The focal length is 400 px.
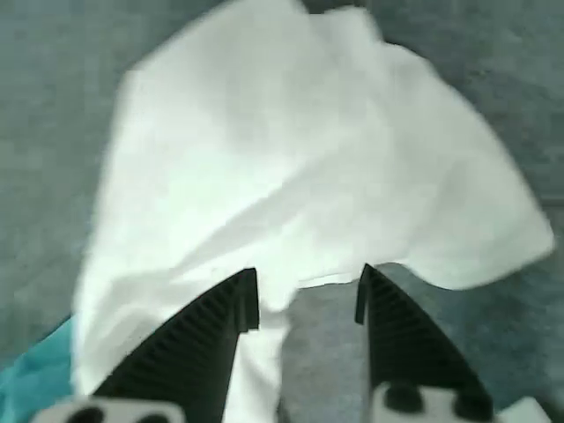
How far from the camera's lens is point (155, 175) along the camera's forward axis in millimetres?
219

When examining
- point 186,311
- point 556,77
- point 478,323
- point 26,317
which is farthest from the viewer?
point 26,317

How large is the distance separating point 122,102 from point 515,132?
208 millimetres

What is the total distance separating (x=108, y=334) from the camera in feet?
0.774

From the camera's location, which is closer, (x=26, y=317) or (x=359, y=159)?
(x=359, y=159)

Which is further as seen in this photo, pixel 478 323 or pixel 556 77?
pixel 478 323

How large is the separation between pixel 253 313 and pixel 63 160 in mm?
172

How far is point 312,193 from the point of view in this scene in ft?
0.694

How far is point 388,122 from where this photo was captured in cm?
20.2

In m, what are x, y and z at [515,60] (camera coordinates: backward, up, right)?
(-0.194, 0.074, 0.115)

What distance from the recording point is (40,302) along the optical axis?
0.848ft

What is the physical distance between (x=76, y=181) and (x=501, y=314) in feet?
0.842

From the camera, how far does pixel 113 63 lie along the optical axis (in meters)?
0.216

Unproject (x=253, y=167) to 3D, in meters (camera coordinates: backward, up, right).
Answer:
(-0.207, 0.023, -0.014)

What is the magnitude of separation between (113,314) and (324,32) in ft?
0.643

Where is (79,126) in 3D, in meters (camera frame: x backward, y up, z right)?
(-0.227, 0.049, -0.114)

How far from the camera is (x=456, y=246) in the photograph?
8.32 inches

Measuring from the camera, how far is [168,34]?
21.0cm

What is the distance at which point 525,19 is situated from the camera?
0.189 metres

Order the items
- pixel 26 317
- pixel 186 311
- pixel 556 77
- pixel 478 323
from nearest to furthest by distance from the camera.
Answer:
pixel 186 311, pixel 556 77, pixel 478 323, pixel 26 317

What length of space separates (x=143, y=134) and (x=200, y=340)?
0.149 metres

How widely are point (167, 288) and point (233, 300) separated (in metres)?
0.132

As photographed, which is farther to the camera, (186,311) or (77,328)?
(77,328)
